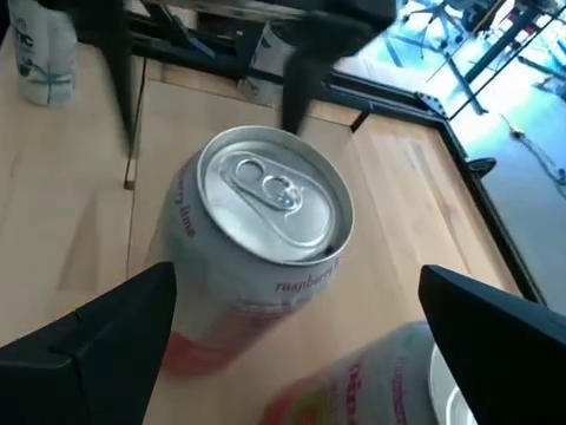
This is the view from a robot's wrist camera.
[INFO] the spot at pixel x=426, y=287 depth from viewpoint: 106 millimetres.
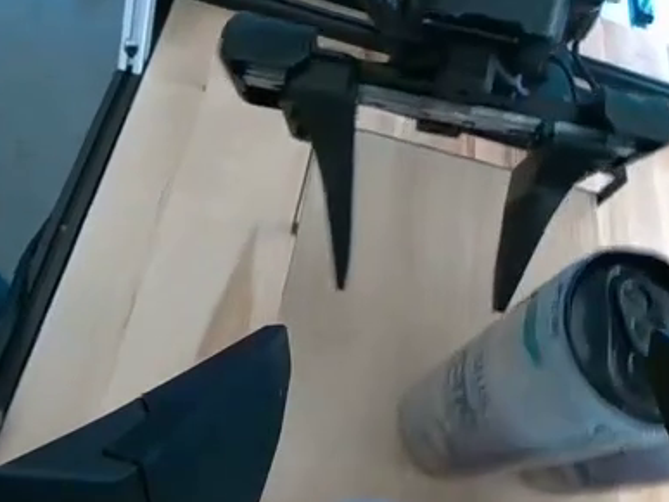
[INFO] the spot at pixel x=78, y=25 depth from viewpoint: 1600 millimetres.
